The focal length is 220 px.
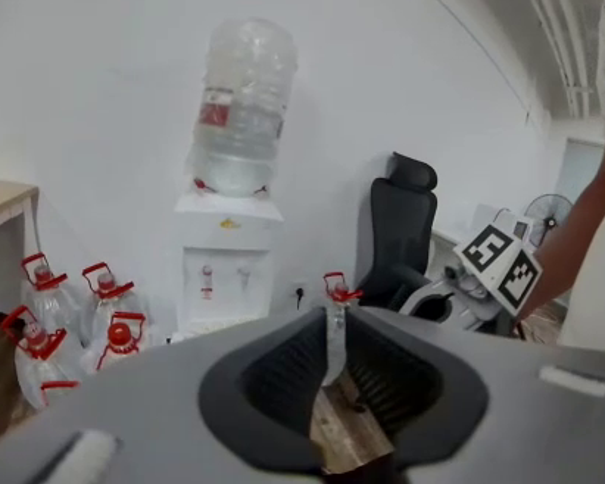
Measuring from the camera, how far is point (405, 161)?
3.236 feet

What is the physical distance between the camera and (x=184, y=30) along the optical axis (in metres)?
0.519

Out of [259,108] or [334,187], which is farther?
[334,187]

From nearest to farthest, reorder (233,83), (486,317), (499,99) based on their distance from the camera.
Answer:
(486,317) → (233,83) → (499,99)

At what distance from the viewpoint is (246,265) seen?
26.88 inches

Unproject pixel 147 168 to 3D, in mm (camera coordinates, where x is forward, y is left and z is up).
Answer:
(685, 550, 236)

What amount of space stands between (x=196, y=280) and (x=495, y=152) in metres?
2.244

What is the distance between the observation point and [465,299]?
21.4 cm

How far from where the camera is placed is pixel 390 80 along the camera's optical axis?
83.8 cm

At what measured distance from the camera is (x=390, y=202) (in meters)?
1.001

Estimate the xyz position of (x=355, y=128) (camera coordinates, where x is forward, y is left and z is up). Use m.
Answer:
(0.897, -0.234, 0.512)

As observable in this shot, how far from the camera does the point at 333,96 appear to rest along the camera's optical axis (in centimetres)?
80.1

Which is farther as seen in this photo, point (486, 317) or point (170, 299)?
point (170, 299)

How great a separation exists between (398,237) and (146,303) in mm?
1178

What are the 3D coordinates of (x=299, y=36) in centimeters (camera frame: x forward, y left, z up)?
(64.5, 3.8, 79.6)

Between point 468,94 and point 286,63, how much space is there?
1.377 metres

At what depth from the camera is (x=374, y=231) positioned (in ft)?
3.223

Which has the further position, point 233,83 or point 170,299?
point 170,299

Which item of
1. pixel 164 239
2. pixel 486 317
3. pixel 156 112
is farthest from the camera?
pixel 164 239

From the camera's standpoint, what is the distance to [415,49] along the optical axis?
0.795m

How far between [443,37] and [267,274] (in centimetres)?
159.4

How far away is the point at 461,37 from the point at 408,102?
2.438 feet

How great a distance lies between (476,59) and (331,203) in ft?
4.938
